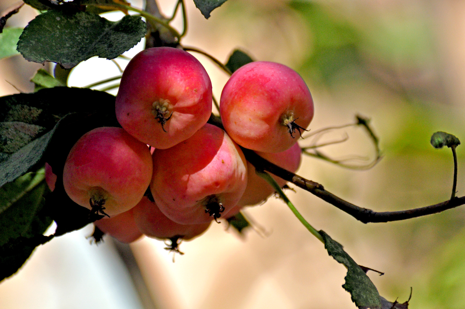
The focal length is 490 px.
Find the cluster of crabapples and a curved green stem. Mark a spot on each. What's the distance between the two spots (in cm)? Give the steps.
Cluster of crabapples: at (185, 145), depth ~ 15.9 cm
Curved green stem: at (289, 204), depth ~ 17.0 cm
Difference across the image ~ 4.0 cm
Depth difference = 17.0 - 15.9 = 1.1 cm
Distance = sqrt(difference across the image**2 + depth difference**2) = sqrt(4.0**2 + 1.1**2) = 4.1 cm
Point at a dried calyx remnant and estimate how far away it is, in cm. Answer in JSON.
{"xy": [162, 111], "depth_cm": 14.5}
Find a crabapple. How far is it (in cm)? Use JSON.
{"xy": [163, 96], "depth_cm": 14.9}
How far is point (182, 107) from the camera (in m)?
0.149
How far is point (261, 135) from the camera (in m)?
0.160
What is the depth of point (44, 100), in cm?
16.7
